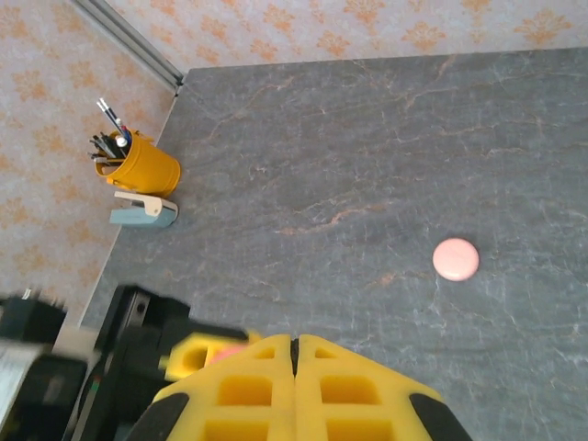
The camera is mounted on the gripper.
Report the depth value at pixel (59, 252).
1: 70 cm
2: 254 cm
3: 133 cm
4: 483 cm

1

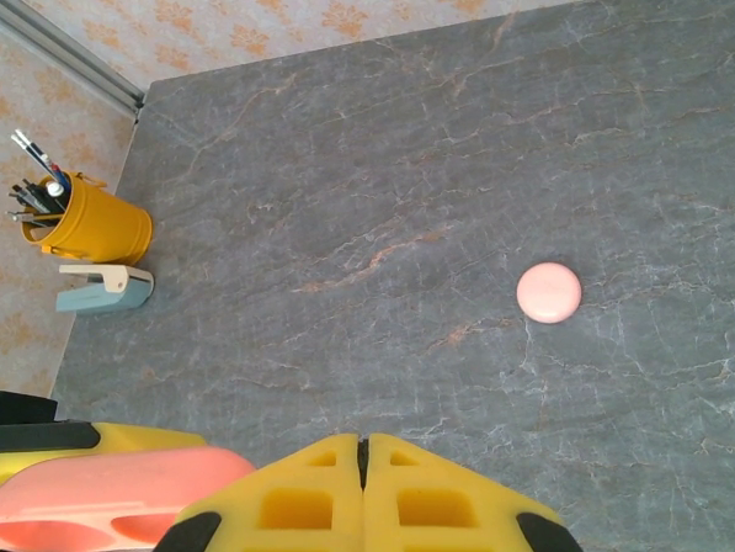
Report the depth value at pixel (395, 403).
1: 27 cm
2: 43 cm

2

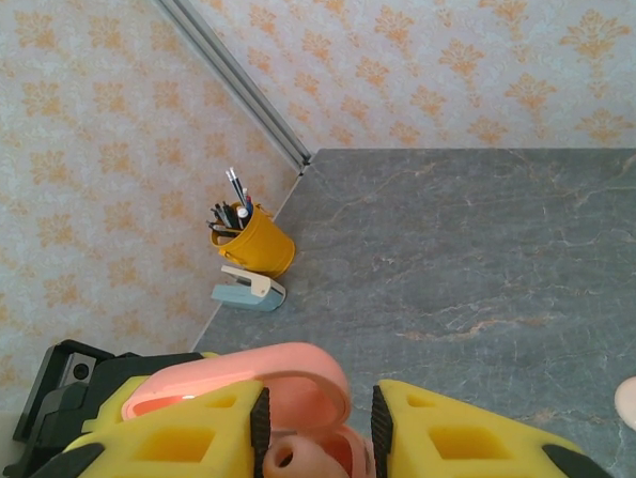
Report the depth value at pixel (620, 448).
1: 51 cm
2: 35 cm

2

